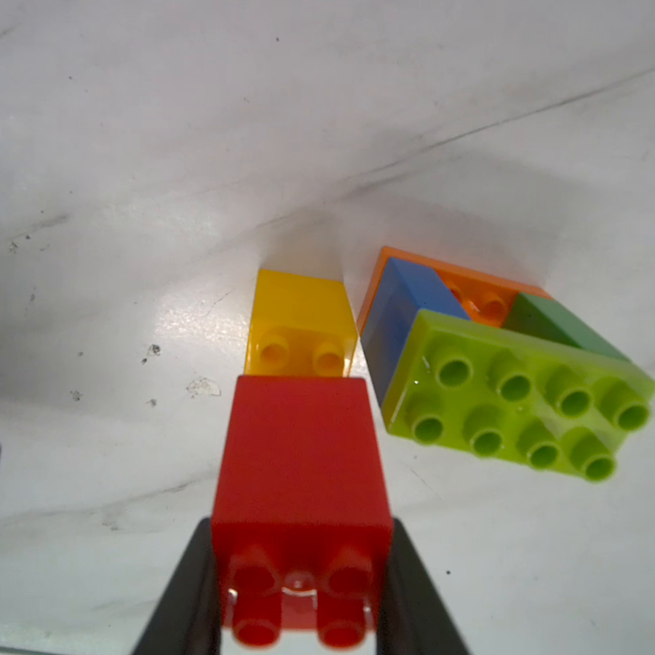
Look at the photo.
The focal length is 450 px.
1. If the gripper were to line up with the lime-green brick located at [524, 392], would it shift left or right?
Right.
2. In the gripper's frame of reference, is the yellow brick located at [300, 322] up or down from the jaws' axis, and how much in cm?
It's 2.6cm up.
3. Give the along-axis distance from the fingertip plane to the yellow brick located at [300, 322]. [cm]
Estimated 4.8cm.
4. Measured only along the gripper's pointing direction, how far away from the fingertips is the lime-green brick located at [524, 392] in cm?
Approximately 2.6cm.
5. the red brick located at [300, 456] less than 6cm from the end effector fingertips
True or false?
True.
